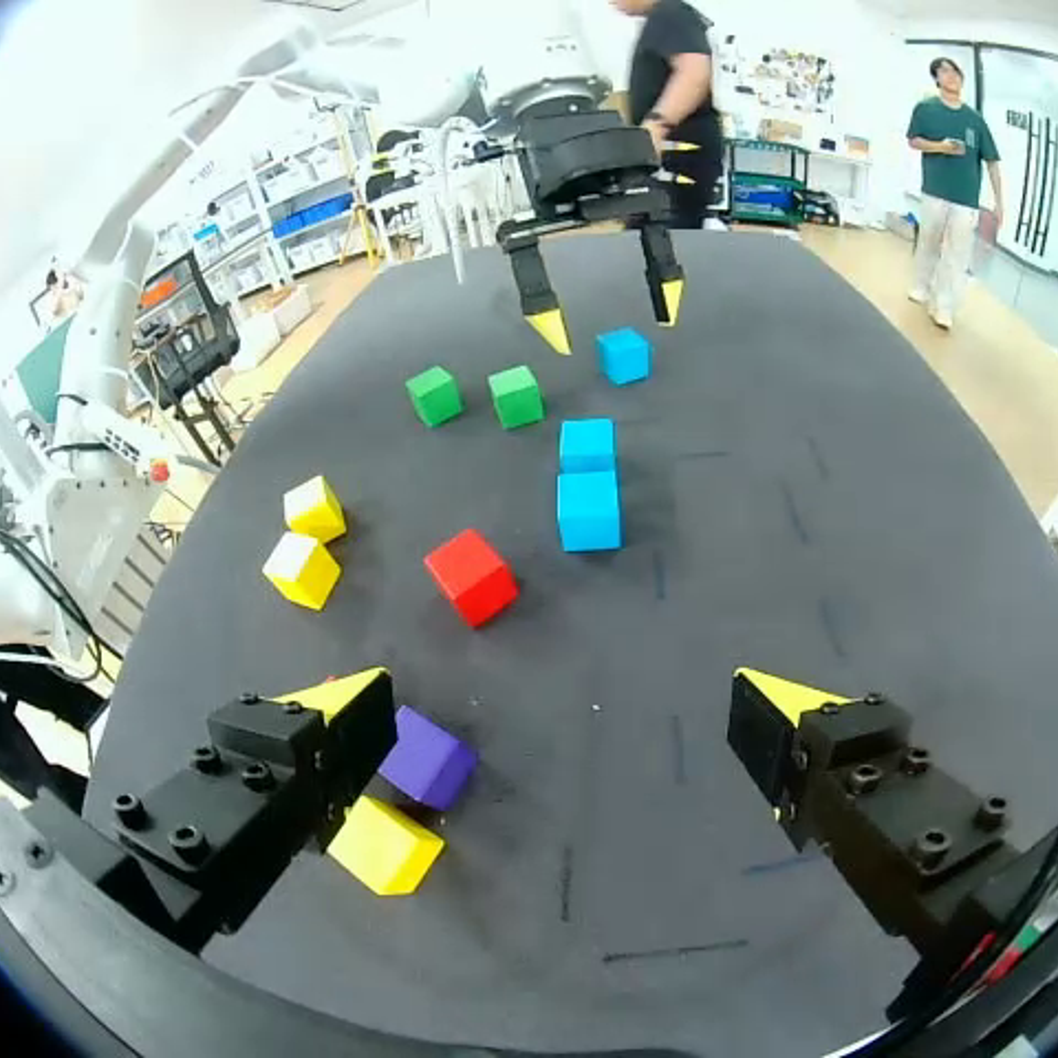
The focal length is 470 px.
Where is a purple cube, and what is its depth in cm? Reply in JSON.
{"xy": [428, 765], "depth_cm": 15.0}
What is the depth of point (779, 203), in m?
3.033
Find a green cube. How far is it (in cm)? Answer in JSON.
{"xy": [512, 386], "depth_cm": 30.8}
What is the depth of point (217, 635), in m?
0.230
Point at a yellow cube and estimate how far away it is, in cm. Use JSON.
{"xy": [303, 567], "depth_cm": 22.0}
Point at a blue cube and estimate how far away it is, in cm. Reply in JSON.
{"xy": [591, 527], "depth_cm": 23.3}
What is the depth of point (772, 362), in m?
0.351
